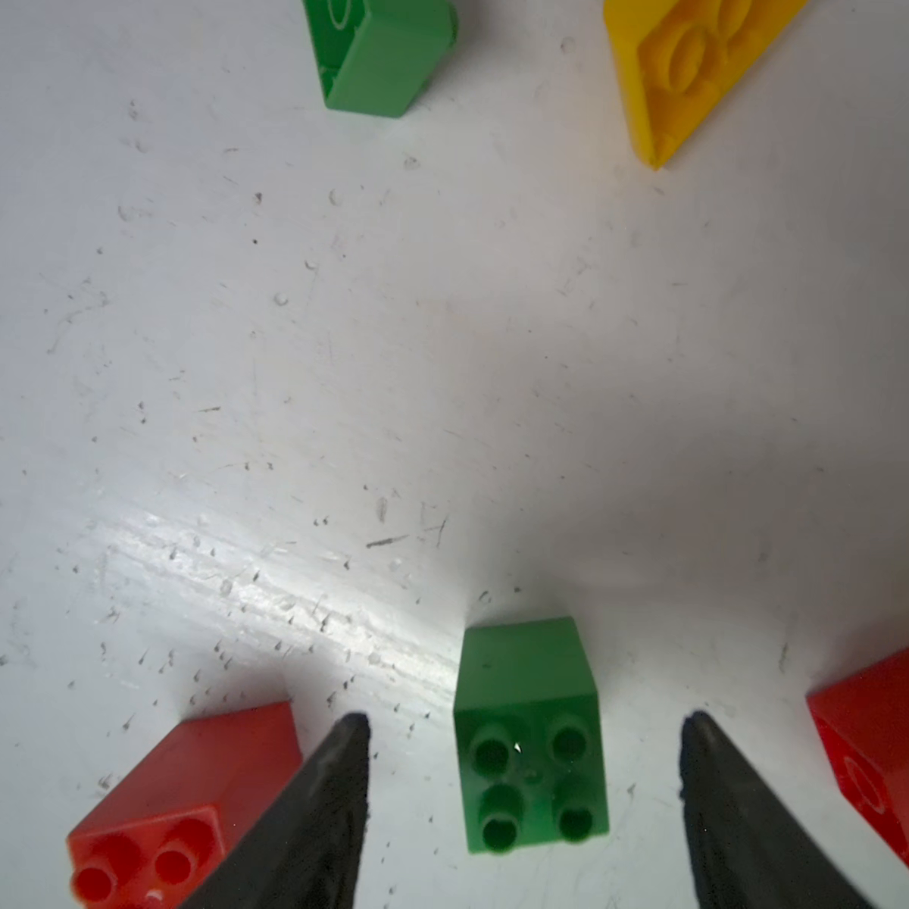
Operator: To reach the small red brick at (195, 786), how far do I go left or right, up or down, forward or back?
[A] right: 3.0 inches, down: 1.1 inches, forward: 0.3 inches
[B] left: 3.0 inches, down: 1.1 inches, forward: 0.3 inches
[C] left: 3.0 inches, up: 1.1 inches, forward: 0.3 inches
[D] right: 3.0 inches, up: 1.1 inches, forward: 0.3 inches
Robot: B
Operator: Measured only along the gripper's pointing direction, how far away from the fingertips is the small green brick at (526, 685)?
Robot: 0.7 inches
